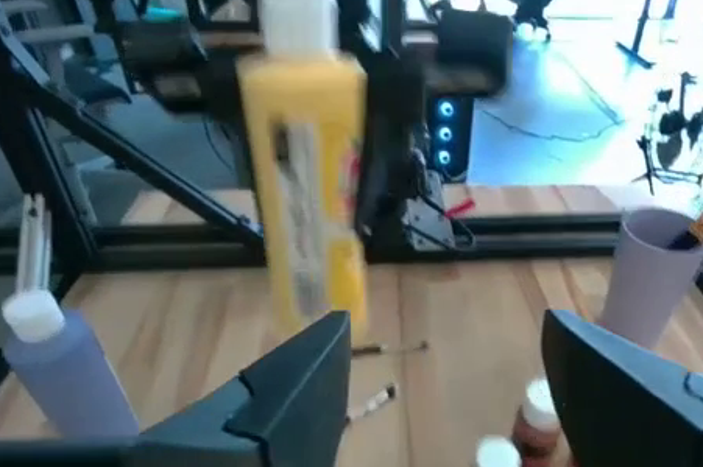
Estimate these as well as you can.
(1) Would a rule saying the gripper must be to the right of the white cap at x=30, y=308, in the camera's view, be satisfied?
Solution: yes
(2) With pixel columns counted from the left edge, is the centre column minus the purple cup's column positive or negative?
Solution: negative
(3) Cropping away the upper part of the picture bit by bit, which of the small brown bottle at x=535, y=425 or the purple cup is the last to remain?
Solution: the small brown bottle
(4) Is the purple cup more or less of a hazard to an arm working on the left side of the view than to one on the right?
Solution: less
(5) Moving the center of a region of interest from the white cap at x=30, y=308 over to the small brown bottle at x=535, y=425, is the horizontal move to the left or right?
Solution: right
(6) Picture a shutter sliding up over the image from the bottom. Which gets covered first: the small brown bottle at x=535, y=425 or the purple cup?
Solution: the small brown bottle
